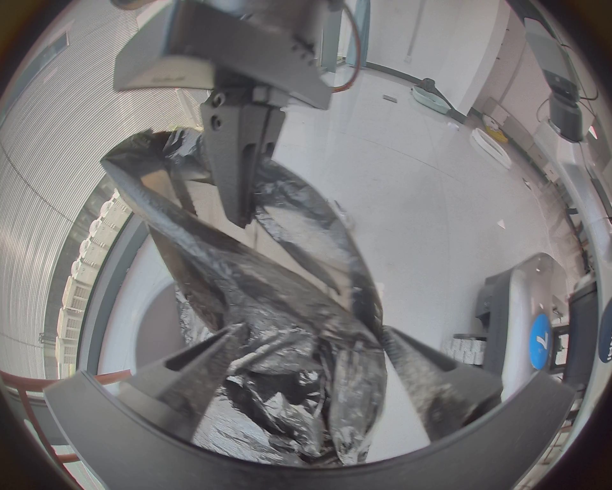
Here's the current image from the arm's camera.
Estimate the distance between the camera and the point at (x=389, y=271). No need to be exact. About 39 cm
Give the depth of the point at (x=404, y=307) relative to the camera. No need to be exact. About 36 cm
What's the camera's distance to the point at (x=355, y=181)? No need to be exact. About 52 cm
depth of the point at (x=416, y=271)
No need to be exact. About 40 cm
